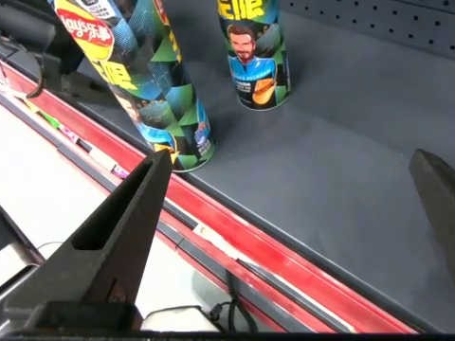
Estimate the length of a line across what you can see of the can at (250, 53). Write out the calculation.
Real span ≈ 6.0 cm
Opposite edges: (228, 57), (285, 47)
Apparent span = √((285 − 228)² + (57 − 47)²) = 58 px
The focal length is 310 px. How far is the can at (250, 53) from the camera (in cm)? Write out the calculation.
Distance = focal length × real span / apparent span = 310 × 6.0 / 58 = 32.1 cm
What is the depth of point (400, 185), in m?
0.29
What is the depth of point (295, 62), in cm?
40.6
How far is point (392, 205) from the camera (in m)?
0.28
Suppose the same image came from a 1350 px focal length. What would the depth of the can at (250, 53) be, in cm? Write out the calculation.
Distance = focal length × real span / apparent span = 1350 × 6.0 / 58 = 139.7 cm
